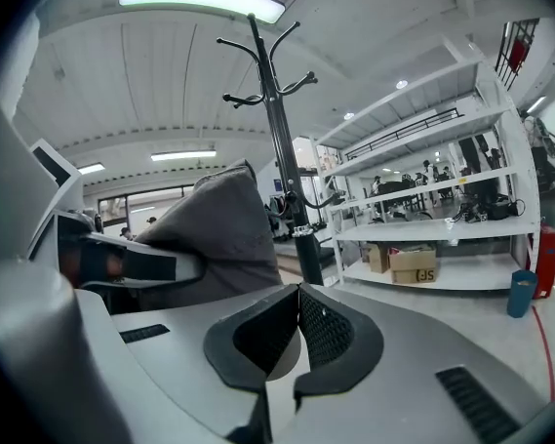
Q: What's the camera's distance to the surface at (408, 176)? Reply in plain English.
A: It's 41.5 inches away.
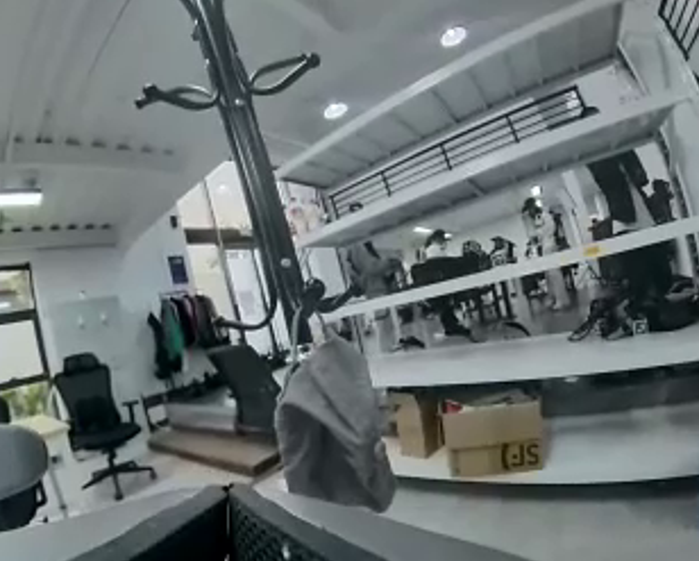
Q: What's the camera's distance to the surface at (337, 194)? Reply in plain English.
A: It's 93.4 inches away.
